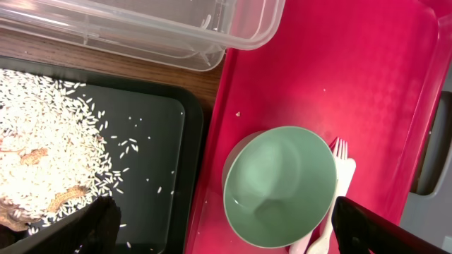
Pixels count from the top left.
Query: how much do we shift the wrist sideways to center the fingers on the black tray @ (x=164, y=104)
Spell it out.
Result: Six centimetres to the left.
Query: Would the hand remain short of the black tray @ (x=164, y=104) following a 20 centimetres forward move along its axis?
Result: Nope.
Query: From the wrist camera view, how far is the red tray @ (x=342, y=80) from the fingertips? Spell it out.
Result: Twenty-four centimetres.
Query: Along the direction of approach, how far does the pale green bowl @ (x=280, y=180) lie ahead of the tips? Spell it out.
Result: Fourteen centimetres.
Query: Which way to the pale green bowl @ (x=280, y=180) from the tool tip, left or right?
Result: Right.
